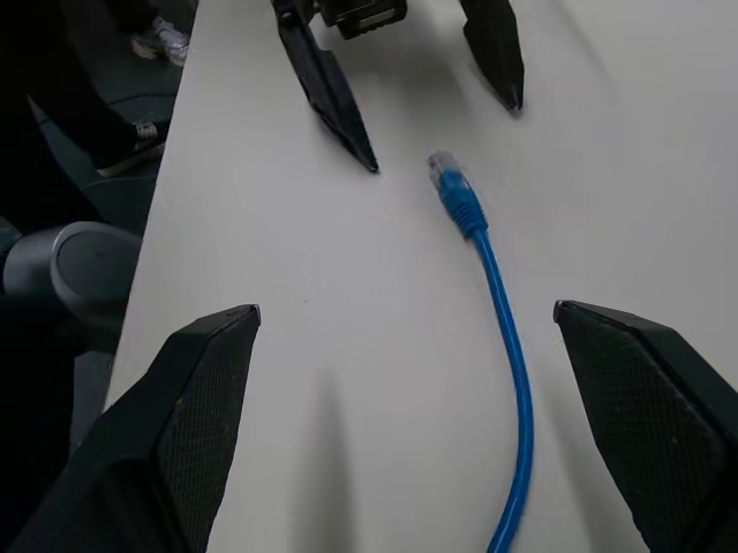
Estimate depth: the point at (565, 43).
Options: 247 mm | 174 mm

247 mm

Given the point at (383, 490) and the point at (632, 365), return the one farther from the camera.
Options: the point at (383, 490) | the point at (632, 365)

the point at (383, 490)

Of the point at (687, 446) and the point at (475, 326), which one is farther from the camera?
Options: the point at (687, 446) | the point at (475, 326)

the point at (475, 326)

